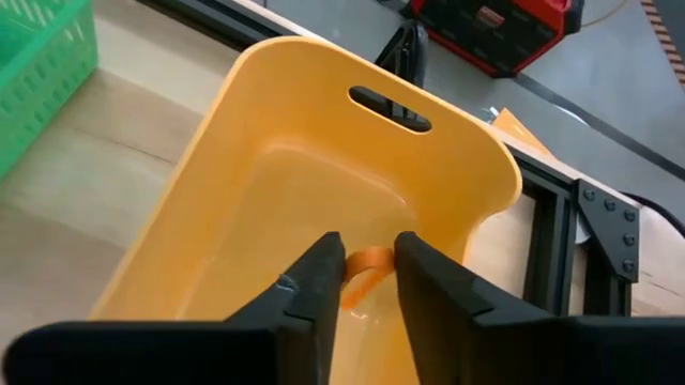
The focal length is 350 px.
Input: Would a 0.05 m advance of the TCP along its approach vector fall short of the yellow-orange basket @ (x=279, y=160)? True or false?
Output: true
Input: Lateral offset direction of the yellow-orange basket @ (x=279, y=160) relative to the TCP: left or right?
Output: left
